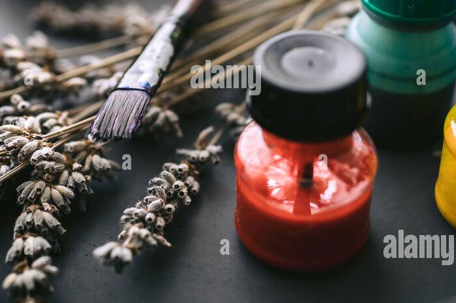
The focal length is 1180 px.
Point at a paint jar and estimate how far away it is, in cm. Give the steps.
Location: (305, 155)
Endpoints: (301, 270), (311, 32)
Size in pixels = sqrt((311 - 301)^2 + (270 - 32)^2) = 238 px
Real size ≈ 6.3 cm
Depth = focal length * real size / size in pixels = 1180 * 6.3 / 238 = 31.2 cm
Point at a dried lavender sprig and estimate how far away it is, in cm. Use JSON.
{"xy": [44, 217], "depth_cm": 31.9}
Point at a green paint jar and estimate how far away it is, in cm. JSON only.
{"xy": [410, 36], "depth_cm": 34.4}
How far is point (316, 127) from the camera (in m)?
0.295
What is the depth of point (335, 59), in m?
0.303
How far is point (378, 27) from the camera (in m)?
0.349
